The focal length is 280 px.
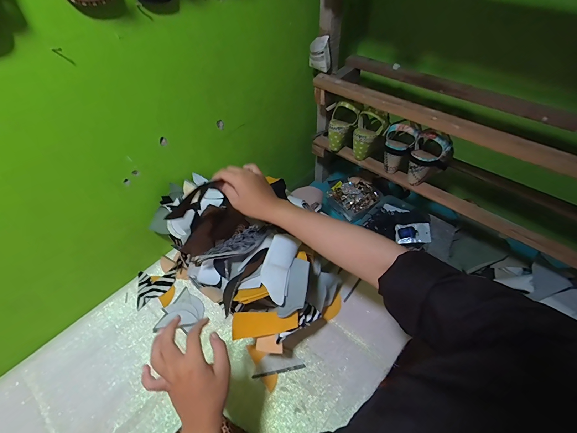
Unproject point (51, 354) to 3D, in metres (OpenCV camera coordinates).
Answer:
(-0.532, 0.311, 0.628)

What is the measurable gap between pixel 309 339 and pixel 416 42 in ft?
3.128

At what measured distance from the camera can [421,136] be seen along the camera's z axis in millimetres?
693

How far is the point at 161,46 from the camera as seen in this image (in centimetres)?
50.9

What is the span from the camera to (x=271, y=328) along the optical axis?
0.515 meters

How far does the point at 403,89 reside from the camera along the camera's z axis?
900 millimetres

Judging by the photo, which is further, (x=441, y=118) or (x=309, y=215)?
(x=441, y=118)

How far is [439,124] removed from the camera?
605mm

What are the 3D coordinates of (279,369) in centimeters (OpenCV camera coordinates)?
(-2.0, 32.4, 59.1)

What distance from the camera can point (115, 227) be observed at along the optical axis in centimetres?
64.8

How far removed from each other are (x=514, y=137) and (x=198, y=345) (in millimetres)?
653

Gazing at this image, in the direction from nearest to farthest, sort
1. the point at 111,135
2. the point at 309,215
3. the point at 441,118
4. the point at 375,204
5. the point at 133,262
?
the point at 309,215 < the point at 111,135 < the point at 441,118 < the point at 133,262 < the point at 375,204

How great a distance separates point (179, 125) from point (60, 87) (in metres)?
0.221

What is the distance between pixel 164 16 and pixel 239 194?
337mm

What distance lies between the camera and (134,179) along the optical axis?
600mm

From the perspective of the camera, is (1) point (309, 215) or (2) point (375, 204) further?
(2) point (375, 204)

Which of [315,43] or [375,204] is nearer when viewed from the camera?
[315,43]

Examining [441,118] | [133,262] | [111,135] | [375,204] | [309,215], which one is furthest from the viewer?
[375,204]

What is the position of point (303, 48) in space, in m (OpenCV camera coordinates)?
(0.040, -0.458, 0.761)

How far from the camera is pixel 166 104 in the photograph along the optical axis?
577mm

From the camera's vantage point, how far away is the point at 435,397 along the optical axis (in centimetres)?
25.9

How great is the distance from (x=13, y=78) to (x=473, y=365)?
0.656 metres

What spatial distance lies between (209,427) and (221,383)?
46 millimetres
